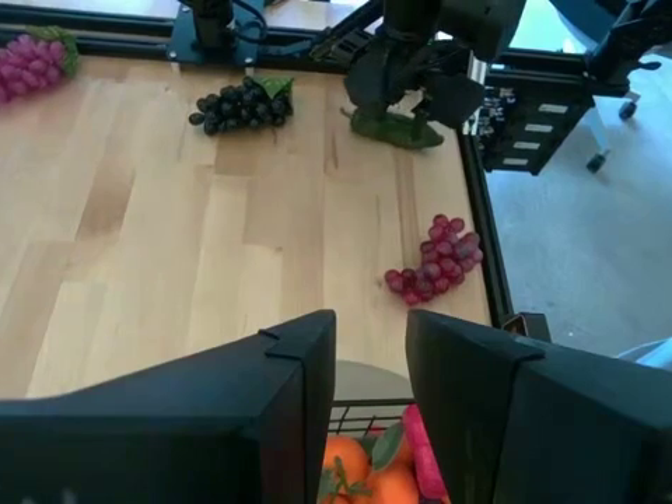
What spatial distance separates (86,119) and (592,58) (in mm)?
796

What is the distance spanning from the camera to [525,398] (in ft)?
0.204

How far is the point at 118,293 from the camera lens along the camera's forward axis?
486 mm

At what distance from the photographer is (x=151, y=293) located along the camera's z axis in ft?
1.611

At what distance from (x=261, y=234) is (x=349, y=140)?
20.1 centimetres

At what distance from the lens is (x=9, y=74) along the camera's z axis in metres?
0.587

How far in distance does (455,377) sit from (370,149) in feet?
1.916

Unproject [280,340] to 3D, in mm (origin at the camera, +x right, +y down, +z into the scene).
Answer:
(-9, 15, 75)

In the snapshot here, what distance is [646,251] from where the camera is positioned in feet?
6.178

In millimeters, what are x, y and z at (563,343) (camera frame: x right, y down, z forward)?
(811, 328, 1611)

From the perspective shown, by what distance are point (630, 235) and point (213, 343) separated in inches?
78.90

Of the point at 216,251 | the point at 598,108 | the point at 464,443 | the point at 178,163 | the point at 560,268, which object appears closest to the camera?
the point at 464,443

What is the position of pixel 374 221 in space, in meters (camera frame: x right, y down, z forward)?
(0.049, -0.038, 0.579)

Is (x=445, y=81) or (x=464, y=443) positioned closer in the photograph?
(x=464, y=443)

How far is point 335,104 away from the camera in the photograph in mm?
681

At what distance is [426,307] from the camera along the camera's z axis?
527mm

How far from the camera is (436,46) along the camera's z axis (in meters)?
0.464

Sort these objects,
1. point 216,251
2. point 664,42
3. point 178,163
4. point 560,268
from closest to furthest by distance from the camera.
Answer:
point 216,251
point 178,163
point 664,42
point 560,268

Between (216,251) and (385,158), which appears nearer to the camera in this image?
(216,251)

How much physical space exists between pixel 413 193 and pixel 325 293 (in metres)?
0.194

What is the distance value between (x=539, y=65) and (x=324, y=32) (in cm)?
37.3

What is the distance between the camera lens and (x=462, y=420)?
3.20 inches

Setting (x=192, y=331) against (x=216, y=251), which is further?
(x=216, y=251)
